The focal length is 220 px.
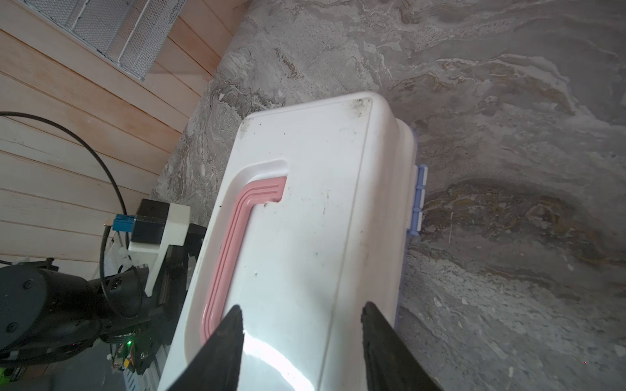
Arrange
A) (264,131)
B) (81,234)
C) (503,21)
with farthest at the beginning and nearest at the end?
(81,234)
(503,21)
(264,131)

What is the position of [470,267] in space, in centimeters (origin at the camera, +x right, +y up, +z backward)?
(14.5, -5.9, -18.2)

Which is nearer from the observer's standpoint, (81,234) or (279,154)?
(279,154)

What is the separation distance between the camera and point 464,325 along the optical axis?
0.174m

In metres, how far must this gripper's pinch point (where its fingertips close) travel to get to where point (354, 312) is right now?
0.034

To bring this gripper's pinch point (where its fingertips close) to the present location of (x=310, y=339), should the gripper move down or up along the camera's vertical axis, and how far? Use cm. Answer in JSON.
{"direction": "down", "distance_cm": 2.0}

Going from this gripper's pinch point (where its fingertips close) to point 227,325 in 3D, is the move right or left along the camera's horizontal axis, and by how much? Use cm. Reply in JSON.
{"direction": "left", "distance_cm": 2.4}

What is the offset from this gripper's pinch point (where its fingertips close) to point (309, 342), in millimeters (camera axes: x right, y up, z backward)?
(7, -22, -18)

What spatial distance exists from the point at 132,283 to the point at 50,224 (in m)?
0.537

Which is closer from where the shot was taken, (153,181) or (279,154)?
(279,154)

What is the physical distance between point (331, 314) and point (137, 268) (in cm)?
22.6

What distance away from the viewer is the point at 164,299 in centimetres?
22.9

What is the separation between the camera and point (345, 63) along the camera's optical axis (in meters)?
0.331

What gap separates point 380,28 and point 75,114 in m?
0.662

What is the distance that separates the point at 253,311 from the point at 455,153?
0.224 m

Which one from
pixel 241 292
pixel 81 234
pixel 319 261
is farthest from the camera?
pixel 81 234

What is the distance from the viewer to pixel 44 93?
46.2 centimetres

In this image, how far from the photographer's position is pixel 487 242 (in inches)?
7.12

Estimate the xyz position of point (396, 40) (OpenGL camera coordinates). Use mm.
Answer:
(132, 189, -291)

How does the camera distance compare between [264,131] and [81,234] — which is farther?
[81,234]

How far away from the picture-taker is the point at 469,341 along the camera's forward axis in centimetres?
17.0

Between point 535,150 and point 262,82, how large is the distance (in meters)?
0.414

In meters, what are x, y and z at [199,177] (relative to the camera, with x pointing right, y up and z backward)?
(-0.211, 0.030, -0.471)

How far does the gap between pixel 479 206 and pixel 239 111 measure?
1.388 feet

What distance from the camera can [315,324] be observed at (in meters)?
0.113

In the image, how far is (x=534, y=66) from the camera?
0.199 m

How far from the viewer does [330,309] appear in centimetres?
11.1
